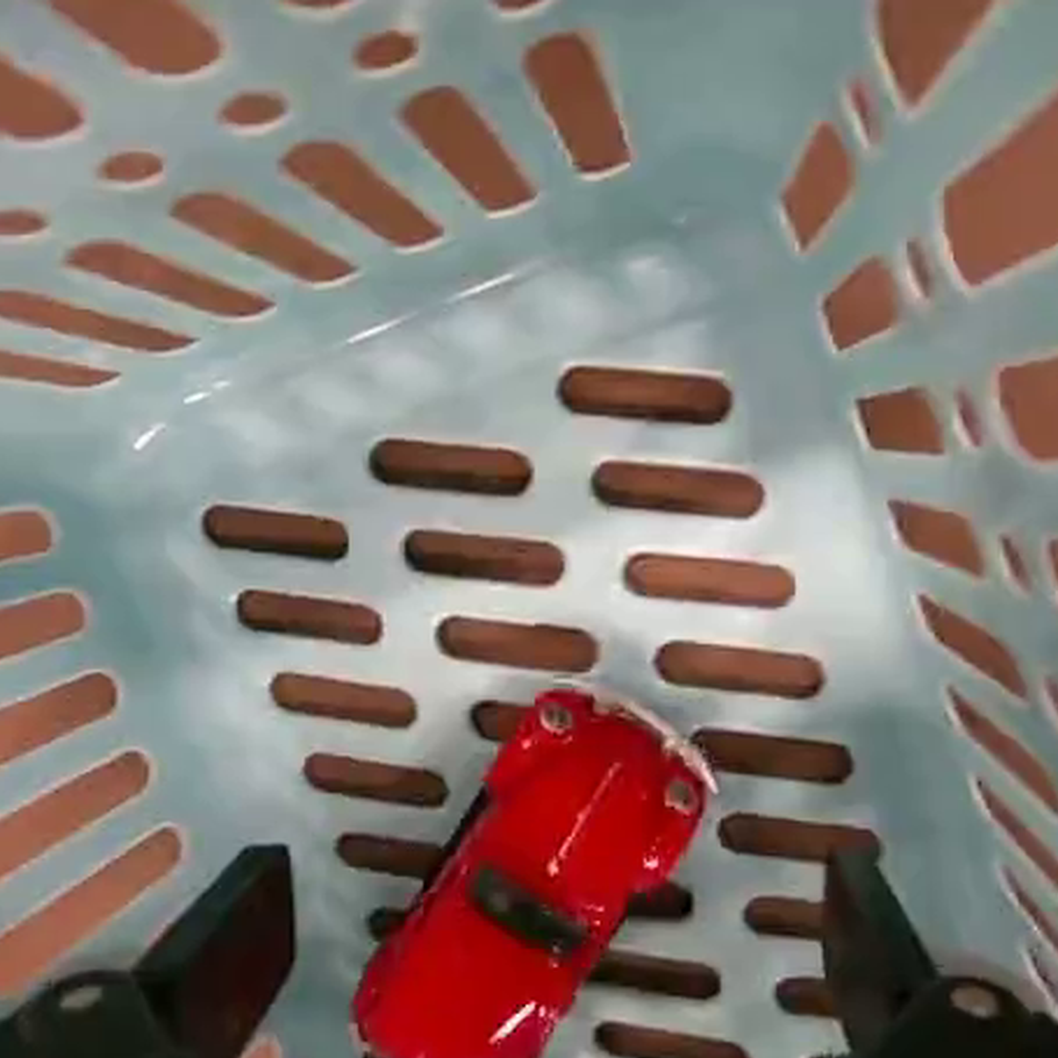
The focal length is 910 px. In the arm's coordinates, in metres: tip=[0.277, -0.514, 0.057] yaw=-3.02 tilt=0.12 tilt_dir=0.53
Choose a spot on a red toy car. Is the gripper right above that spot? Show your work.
Red toy car: pixel (526, 896)
Spot straight below the gripper: (583, 813)
Error right in the image: about -0.010 m
Error up in the image: about -0.016 m
Image right, in the arm's axes = (cos(yaw), sin(yaw)) = (cos(-3.02), sin(-3.02)) = (-0.993, -0.121)
Image up, in the arm's axes = (-sin(yaw), cos(yaw)) = (0.121, -0.993)
Move = error right * image right + error up * image up = -0.010 * (-0.993, -0.121) + (-0.016) * (0.121, -0.993) = (0.008, 0.017) m
Goal = tip + move = (0.277, -0.514) + (0.008, 0.017) = (0.285, -0.497) m
Length of the move = sqrt(0.008^2 + 0.017^2) = 0.019 m
Lined up (within 0.02 m)? 0.019 < 0.02, so yes
